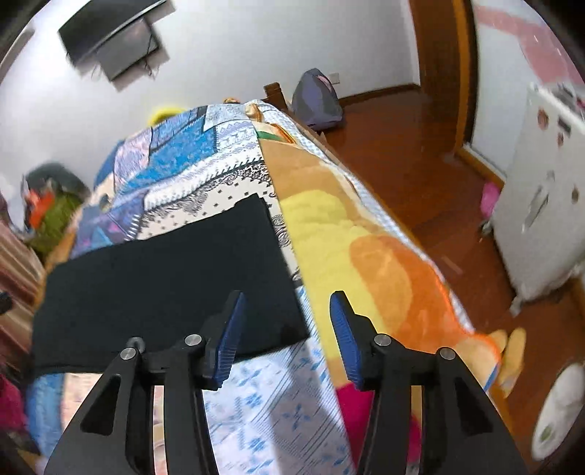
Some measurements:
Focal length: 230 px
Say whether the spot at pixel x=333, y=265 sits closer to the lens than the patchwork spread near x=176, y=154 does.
yep

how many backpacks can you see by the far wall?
there is one backpack by the far wall.

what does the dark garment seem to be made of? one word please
fabric

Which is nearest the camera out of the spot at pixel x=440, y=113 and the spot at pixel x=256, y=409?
spot at pixel x=256, y=409

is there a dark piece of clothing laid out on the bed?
yes, a dark garment is spread out on top of the bed.

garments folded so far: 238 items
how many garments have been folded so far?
238 items have been folded so far.

